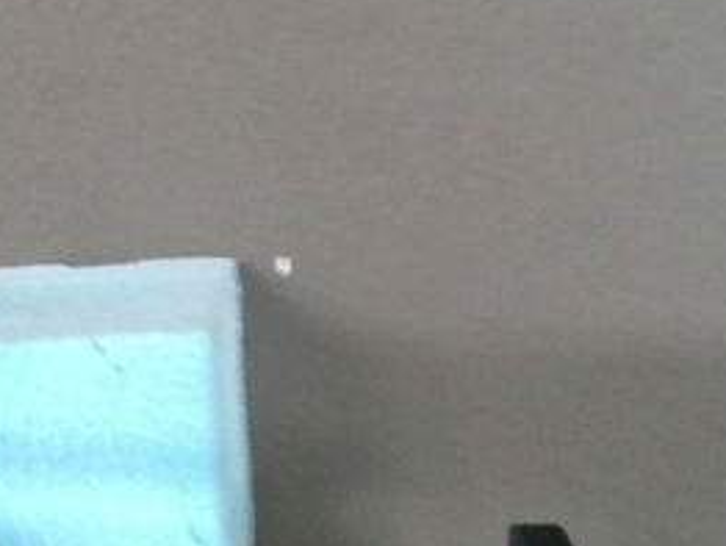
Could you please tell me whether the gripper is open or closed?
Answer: It can't be determined from this view.
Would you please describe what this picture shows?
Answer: The picture shows a plain grey-brown surface with part of a pale-rimmed, light-blue object at the lower left, a tiny white speck near its corner, and a small dark shape at the bottom edge towards the right.
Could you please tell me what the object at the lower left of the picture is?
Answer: It is a light-blue, box-like object with a paler rim and a bright blue inner area, though exactly what it is isn't clear.
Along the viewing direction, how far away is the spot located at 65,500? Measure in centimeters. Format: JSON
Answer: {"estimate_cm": 15.4}
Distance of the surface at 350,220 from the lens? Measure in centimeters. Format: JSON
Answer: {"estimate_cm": 22.1}
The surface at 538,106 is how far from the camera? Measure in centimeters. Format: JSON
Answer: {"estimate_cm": 22.2}
